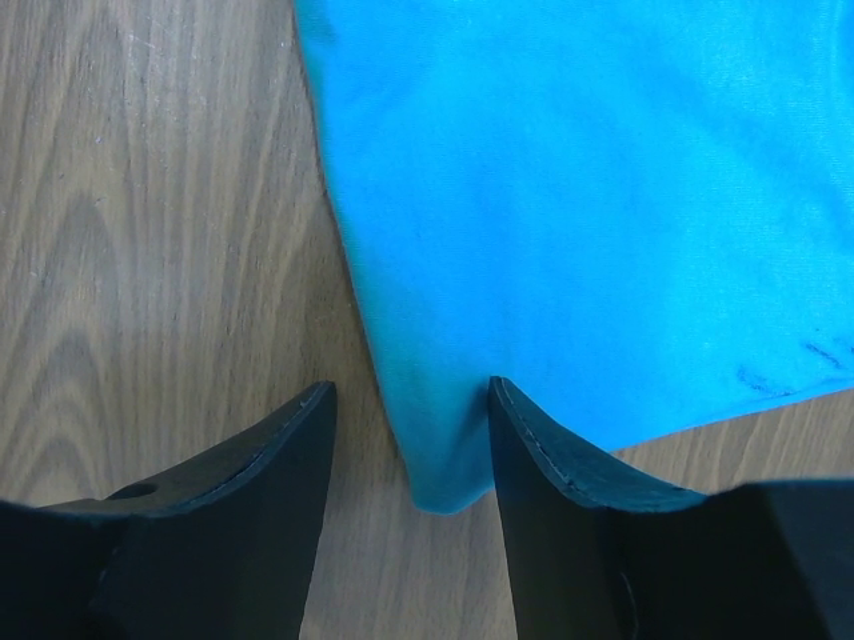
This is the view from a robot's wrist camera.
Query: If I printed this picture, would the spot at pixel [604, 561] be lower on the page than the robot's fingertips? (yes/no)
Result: Yes.
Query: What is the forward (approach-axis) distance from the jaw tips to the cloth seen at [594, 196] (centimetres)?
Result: 4.6 cm.
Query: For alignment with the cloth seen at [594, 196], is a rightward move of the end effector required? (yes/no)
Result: Yes.
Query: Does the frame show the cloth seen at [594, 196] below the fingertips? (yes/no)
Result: No.
